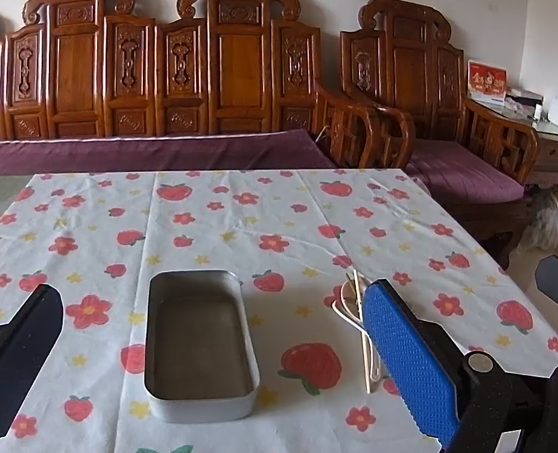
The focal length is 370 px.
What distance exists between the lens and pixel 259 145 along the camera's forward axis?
4.597 feet

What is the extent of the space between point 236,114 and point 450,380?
1.514 meters

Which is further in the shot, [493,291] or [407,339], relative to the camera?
[493,291]

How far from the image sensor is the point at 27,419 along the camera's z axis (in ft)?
1.021

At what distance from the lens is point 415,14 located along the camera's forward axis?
1.479 meters

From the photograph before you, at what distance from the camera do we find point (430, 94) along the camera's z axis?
5.342ft

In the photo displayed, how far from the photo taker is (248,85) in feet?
4.783

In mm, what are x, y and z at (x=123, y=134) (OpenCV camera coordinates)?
(-642, -378, 1416)

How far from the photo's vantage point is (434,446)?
0.357 m

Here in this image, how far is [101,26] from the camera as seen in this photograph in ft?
4.056

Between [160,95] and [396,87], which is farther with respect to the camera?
[396,87]

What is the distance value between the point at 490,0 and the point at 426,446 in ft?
6.980

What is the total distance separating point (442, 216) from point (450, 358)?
32.39 inches

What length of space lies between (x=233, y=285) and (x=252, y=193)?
0.358m

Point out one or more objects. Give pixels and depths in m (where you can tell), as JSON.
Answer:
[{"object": "utensils", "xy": [353, 316]}, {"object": "tin", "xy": [201, 344], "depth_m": 0.465}]

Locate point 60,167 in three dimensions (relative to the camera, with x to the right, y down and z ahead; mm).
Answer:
(-742, -191, 1100)

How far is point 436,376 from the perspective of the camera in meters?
0.078
